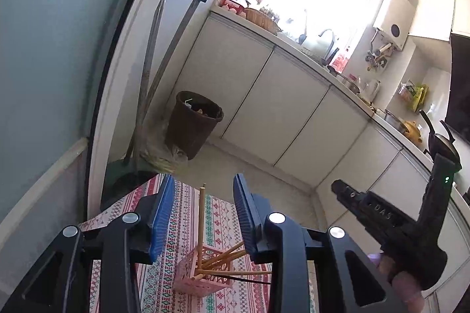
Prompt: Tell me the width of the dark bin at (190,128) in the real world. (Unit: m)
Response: 0.215 m

